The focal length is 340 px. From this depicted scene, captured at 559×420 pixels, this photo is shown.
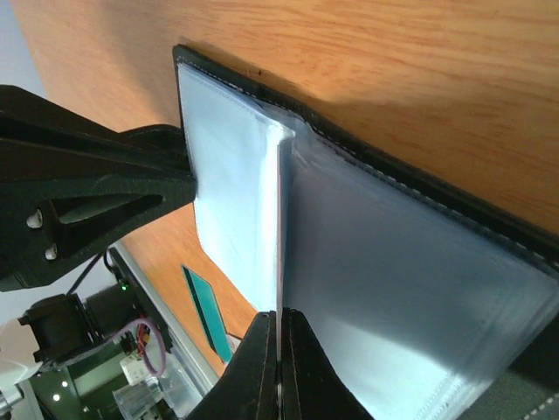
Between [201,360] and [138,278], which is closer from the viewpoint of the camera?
[201,360]

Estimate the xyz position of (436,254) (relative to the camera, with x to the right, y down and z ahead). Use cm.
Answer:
(3.4, 1.0, 7.3)

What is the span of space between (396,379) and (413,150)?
2.57 inches

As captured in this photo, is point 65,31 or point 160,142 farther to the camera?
point 65,31

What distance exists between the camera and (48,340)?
1.349 feet

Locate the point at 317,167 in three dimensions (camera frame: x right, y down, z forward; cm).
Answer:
(1.1, -1.1, 9.2)

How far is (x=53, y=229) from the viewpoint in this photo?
14.1cm

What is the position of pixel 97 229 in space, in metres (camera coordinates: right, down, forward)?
(-0.080, 0.010, 0.152)

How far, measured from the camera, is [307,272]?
11.2cm

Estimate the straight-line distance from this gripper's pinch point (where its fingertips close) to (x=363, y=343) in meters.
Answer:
0.028

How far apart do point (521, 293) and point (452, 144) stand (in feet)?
0.100

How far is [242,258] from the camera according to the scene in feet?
0.469

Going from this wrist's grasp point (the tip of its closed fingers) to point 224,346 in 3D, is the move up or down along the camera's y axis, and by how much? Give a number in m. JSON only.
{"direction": "down", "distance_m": 0.074}

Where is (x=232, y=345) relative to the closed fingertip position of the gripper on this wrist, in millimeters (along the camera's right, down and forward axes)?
(-32, 64, 148)

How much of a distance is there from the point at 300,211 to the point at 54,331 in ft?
1.474

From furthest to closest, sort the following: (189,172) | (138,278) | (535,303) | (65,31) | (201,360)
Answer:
1. (138,278)
2. (201,360)
3. (65,31)
4. (189,172)
5. (535,303)

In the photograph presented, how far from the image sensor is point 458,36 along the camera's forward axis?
0.197ft

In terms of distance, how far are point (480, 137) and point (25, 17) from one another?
524 millimetres

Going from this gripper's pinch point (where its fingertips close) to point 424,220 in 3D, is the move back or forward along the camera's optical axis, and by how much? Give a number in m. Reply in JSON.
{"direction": "back", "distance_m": 0.022}

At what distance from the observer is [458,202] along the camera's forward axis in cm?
6.9

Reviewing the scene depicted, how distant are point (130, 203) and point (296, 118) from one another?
0.096 metres

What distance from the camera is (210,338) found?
0.949ft

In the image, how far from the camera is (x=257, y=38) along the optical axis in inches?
3.99

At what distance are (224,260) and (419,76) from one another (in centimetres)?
11.7

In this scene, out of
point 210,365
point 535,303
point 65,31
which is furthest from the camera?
point 210,365

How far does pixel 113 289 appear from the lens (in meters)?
0.489

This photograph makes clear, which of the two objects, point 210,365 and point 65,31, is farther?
point 210,365
